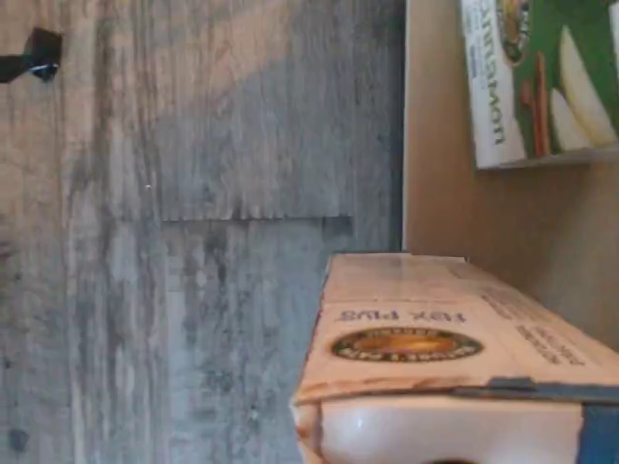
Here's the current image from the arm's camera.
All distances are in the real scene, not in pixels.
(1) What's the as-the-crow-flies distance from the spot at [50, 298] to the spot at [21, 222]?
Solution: 2.2 inches
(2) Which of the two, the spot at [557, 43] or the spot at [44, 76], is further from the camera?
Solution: the spot at [44, 76]
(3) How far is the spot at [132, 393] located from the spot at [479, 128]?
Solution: 11.5 inches
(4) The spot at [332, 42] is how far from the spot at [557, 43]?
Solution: 8.6 inches
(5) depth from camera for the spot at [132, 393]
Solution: 16.2 inches
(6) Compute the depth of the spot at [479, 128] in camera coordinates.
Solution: 11.7 inches
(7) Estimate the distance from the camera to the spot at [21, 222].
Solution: 16.0 inches
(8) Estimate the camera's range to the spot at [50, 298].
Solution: 16.1 inches
